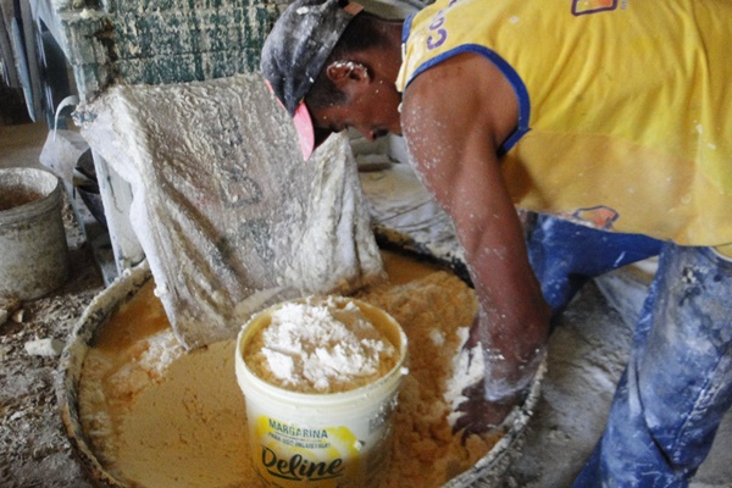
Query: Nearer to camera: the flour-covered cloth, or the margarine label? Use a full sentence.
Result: Between the margarine label and the flour-covered cloth, the nearer to the camera turns out to be the margarine label.
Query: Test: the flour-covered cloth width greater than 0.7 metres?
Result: No.
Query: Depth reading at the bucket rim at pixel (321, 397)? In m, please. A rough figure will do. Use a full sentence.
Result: The bucket rim at pixel (321, 397) lies at roughly 1.4 metres from the camera.
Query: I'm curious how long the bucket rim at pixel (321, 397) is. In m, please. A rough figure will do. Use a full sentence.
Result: At its longest, the bucket rim at pixel (321, 397) measures roughly 0.3 metres.
